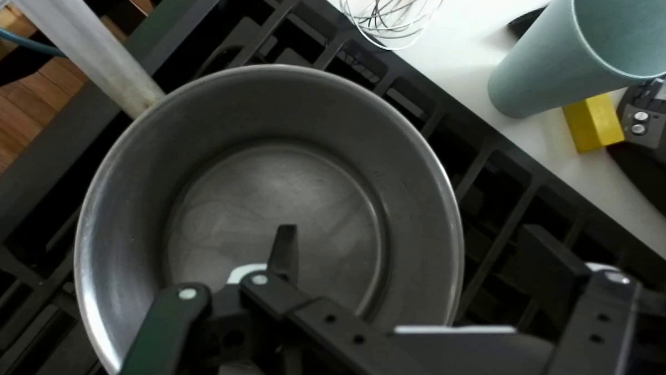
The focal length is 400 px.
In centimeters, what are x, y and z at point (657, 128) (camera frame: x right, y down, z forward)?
(28.6, -5.2, 35.9)

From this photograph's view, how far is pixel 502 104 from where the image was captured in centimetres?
37.0

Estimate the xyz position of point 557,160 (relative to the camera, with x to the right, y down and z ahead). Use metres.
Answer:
(0.213, -0.026, 0.387)

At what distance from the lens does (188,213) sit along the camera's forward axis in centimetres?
26.7

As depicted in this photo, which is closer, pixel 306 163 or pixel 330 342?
pixel 330 342

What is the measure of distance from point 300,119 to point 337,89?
1.53 inches

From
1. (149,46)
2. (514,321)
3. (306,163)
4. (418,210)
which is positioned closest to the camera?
(418,210)

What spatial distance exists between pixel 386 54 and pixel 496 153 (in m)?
0.123

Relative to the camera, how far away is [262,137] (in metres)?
0.270

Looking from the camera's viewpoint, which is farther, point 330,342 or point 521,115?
point 521,115

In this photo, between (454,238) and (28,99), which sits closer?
(454,238)

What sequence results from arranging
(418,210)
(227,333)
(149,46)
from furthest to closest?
(149,46), (418,210), (227,333)

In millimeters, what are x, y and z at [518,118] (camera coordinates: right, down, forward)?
(174, -65, 382)

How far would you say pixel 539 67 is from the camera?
0.985ft

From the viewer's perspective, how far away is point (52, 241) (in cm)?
30.4

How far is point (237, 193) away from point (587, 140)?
32.1 cm

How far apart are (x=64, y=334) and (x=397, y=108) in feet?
1.024

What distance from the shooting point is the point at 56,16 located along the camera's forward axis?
0.188m

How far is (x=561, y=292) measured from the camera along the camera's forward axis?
0.422 ft

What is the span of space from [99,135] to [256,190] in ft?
0.407

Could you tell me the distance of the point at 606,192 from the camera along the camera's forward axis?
1.281 ft

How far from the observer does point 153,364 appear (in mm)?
83

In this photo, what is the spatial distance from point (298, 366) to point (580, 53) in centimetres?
26.4
